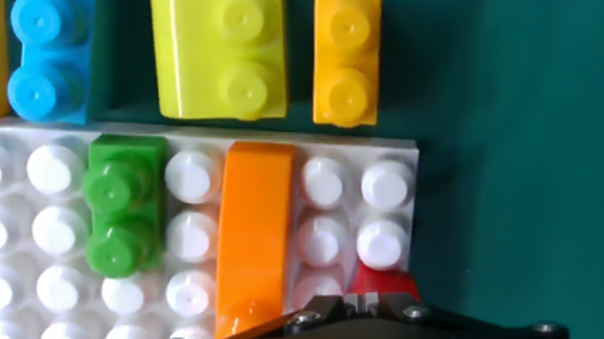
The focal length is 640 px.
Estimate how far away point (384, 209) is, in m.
0.32
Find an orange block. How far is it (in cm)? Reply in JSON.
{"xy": [254, 226], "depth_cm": 30.6}
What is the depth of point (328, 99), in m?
0.29
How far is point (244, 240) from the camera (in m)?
0.31
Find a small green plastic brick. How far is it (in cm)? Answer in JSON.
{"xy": [125, 175], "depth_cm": 29.4}
